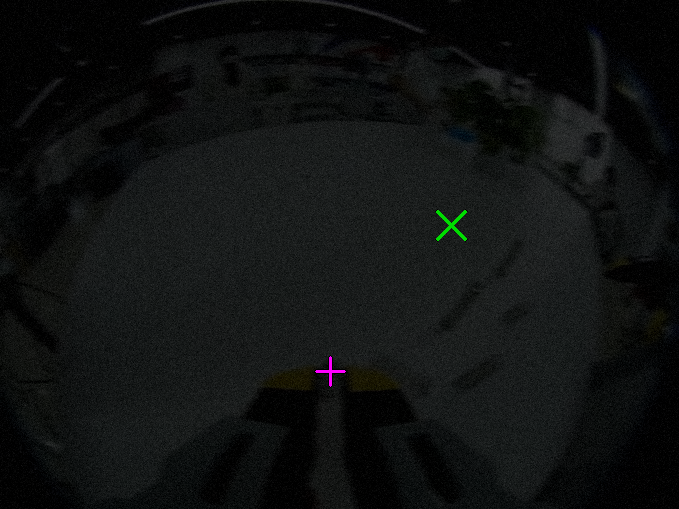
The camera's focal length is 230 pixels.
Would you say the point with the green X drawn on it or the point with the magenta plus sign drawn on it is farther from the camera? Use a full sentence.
Of the point with the green X drawn on it and the point with the magenta plus sign drawn on it, the more distant from the viewpoint is the point with the green X drawn on it.

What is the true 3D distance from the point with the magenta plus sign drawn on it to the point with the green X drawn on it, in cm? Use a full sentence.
The 3D distance between the point with the magenta plus sign drawn on it and the point with the green X drawn on it comes to 30.6 cm.

